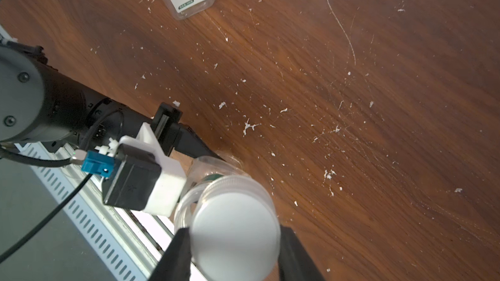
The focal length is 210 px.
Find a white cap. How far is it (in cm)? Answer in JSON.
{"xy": [234, 226], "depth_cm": 8.6}
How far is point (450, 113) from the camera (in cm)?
33.8
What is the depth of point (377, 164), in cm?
33.7
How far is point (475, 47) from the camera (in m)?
0.352
